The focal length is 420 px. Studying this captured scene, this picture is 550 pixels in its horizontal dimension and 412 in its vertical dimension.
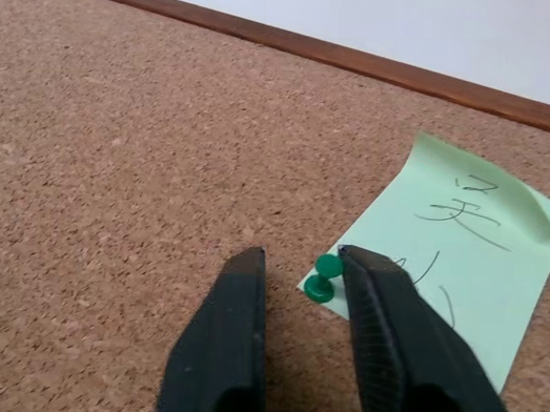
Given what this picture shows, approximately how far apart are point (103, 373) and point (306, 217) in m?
0.07

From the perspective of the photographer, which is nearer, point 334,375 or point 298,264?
point 334,375

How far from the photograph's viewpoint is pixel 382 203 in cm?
12.9

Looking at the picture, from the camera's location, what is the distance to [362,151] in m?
0.15

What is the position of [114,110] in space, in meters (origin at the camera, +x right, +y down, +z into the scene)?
(-0.061, -0.036, 0.155)

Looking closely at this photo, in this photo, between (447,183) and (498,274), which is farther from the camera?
(447,183)

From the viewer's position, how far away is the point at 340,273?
9.8cm

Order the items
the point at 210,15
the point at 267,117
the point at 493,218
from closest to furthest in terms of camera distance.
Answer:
1. the point at 493,218
2. the point at 267,117
3. the point at 210,15

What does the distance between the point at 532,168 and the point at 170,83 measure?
142 millimetres

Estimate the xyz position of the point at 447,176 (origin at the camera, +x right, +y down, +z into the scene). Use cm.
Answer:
(5.7, -1.0, 14.0)

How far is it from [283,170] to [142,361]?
7.4cm

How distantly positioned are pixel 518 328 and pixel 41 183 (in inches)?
5.50

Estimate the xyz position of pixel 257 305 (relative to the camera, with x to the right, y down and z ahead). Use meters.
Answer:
(-0.003, 0.019, 0.076)

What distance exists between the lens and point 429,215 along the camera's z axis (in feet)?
0.41

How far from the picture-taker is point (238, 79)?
0.18 meters

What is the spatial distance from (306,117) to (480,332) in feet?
0.32

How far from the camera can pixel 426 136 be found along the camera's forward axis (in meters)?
0.16

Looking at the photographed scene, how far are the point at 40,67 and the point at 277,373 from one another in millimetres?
164

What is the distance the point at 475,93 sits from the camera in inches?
7.09

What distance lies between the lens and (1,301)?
96mm

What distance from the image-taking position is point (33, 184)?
0.12 meters

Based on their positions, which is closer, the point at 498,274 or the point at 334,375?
the point at 334,375

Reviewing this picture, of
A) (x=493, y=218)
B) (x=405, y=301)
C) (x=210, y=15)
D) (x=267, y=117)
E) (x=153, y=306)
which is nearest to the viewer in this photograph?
(x=405, y=301)
